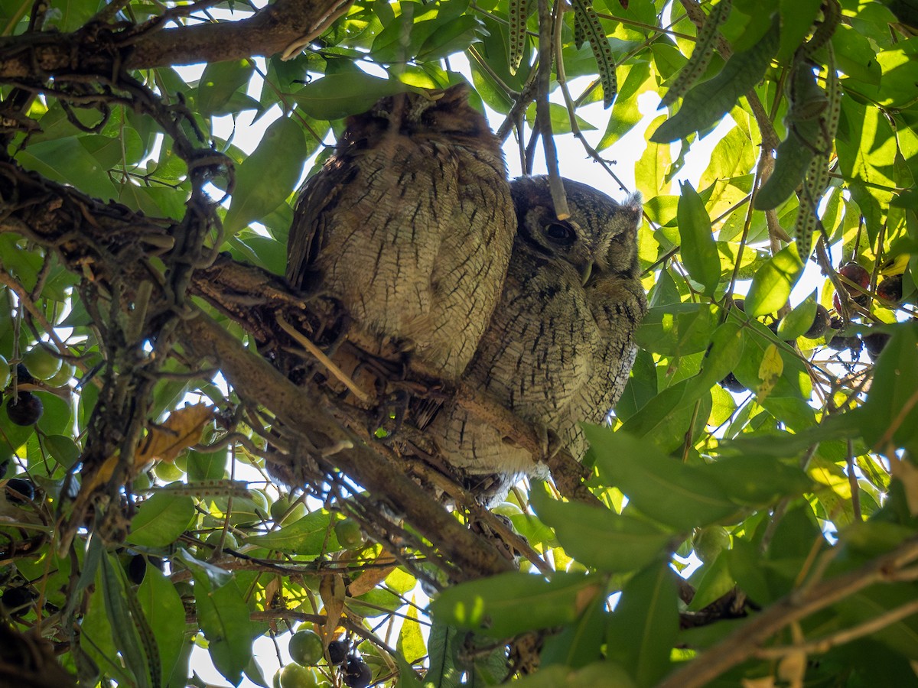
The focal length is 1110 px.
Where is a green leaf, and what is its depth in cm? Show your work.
Location: (515, 602)
Edges: (431, 611), (601, 593)
Span in the image = √((601 - 431)² + (611 - 593)²) = 171 px
Real span ≈ 8.3 cm
Distance from the camera = focal length · real span / span in the image = 1110 · 8.3 / 171 = 53.9 cm
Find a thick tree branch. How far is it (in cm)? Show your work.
Location: (336, 436)
Edges: (185, 321), (499, 572)
Span in the image = √((499 - 185)² + (572 - 321)²) = 402 px
Real span ≈ 24.7 cm
Distance from the camera = focal length · real span / span in the image = 1110 · 24.7 / 402 = 68.2 cm
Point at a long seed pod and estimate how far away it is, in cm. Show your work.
Location: (820, 160)
Edges: (802, 258), (831, 43)
Span in the image = √((831 - 802)² + (258 - 43)²) = 217 px
Real span ≈ 12.9 cm
Distance from the camera = focal length · real span / span in the image = 1110 · 12.9 / 217 = 66.0 cm
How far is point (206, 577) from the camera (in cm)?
77.1
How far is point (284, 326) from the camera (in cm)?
77.6
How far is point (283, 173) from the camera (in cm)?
74.7
